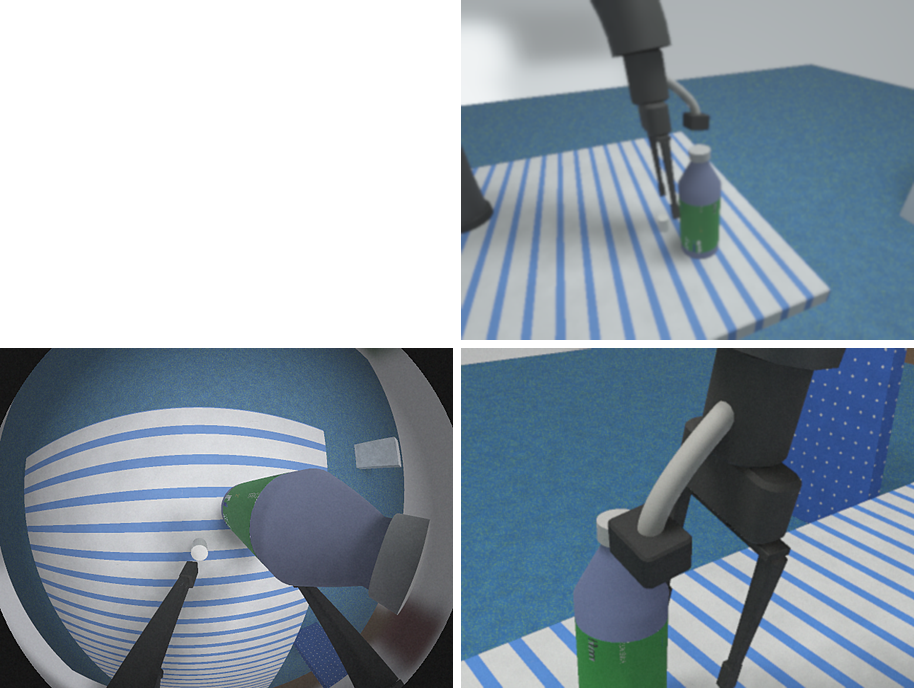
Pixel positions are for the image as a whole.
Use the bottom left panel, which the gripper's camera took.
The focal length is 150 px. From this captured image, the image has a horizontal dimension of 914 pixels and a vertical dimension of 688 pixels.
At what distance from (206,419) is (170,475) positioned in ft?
0.279

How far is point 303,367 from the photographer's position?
958 mm

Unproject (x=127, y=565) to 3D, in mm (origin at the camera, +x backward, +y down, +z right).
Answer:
(-174, 67, -140)

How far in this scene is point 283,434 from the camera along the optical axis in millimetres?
186

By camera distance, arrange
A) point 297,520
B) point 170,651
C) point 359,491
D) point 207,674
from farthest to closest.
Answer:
point 359,491 → point 207,674 → point 170,651 → point 297,520

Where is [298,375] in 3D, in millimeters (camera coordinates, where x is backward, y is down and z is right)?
(-972, -1510, 772)

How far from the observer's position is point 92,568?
0.163m

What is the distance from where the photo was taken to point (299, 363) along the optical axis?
37.16 inches

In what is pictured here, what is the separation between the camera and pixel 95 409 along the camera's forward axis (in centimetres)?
71.1

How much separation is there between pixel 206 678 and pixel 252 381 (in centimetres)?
178.4

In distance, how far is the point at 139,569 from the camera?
0.585 ft

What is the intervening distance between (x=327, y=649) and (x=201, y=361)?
326.5 centimetres

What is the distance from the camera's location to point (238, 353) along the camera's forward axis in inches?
33.10

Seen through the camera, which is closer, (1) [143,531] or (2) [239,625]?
(1) [143,531]

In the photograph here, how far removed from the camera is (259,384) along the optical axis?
938 mm

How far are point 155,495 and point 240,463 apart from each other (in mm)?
113
